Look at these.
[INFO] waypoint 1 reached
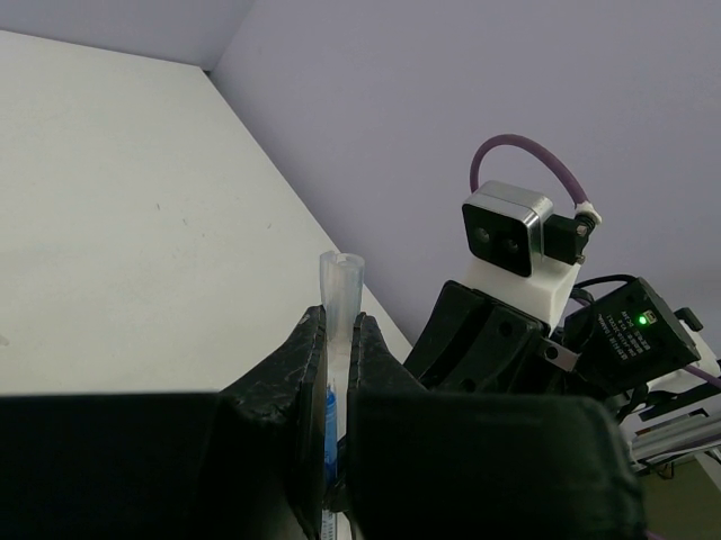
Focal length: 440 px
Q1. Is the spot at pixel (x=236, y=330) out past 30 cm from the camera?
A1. yes

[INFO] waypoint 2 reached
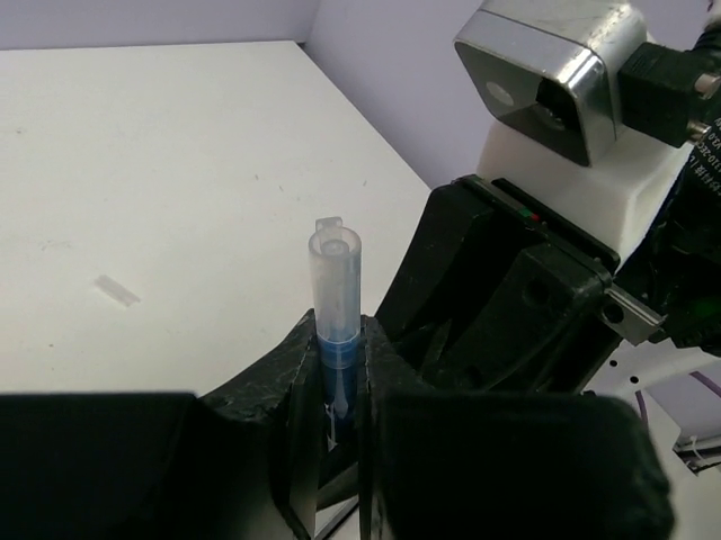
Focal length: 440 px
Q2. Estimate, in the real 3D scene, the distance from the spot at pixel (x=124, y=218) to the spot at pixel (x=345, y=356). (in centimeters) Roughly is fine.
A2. 47

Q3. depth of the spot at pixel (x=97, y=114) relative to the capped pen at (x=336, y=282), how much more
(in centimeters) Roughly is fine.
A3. 47

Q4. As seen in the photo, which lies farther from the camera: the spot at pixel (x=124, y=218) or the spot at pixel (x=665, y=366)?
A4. spot at pixel (x=124, y=218)

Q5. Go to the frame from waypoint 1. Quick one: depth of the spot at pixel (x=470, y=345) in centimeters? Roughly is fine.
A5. 23

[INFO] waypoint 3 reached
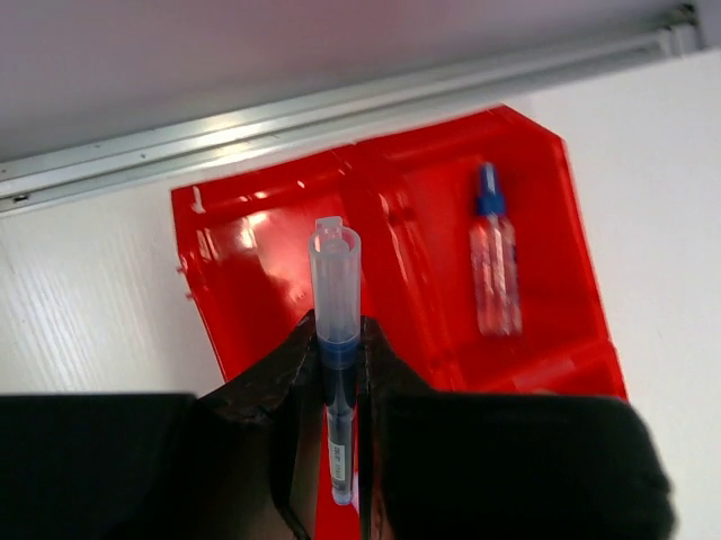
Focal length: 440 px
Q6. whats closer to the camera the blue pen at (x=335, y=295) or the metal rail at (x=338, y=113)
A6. blue pen

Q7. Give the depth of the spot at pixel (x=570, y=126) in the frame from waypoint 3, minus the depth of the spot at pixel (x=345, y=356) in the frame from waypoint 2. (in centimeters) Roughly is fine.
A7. 25

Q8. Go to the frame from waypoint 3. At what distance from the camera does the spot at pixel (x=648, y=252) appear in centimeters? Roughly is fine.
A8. 40

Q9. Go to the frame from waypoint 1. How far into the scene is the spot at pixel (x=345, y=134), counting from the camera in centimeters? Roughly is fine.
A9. 78

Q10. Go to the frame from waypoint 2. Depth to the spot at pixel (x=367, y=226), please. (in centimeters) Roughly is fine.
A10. 66

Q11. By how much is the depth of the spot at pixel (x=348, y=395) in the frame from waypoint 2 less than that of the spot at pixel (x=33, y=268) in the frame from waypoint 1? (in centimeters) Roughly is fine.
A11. 28

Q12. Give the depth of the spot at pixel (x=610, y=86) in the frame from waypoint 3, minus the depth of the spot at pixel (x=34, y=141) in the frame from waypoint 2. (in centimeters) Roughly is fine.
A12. -13

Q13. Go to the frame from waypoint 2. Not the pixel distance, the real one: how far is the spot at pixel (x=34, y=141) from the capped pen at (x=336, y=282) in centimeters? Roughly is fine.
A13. 57

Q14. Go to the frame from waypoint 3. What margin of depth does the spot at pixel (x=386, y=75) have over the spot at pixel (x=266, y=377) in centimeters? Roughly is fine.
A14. 26

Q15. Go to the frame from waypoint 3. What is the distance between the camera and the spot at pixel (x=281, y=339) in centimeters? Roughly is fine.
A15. 31

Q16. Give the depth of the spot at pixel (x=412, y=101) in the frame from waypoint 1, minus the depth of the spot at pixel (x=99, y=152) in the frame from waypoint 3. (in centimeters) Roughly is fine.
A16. 43

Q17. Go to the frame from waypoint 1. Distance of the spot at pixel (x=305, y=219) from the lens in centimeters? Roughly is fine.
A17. 78

